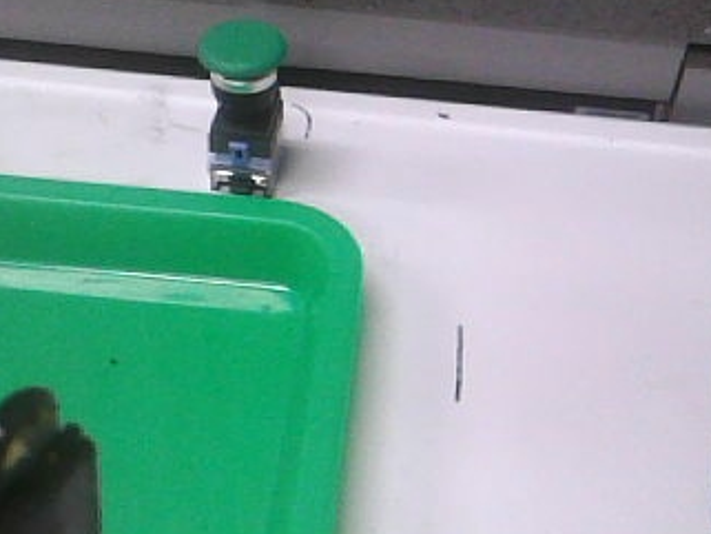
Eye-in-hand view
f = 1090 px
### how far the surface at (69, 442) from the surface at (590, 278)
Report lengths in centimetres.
39.2cm

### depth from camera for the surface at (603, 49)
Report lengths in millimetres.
533mm

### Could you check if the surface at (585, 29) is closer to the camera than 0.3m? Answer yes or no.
no

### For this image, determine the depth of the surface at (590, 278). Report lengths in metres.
0.481m

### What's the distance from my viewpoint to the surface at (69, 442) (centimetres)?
11.2cm

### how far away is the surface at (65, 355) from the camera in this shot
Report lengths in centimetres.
44.0cm

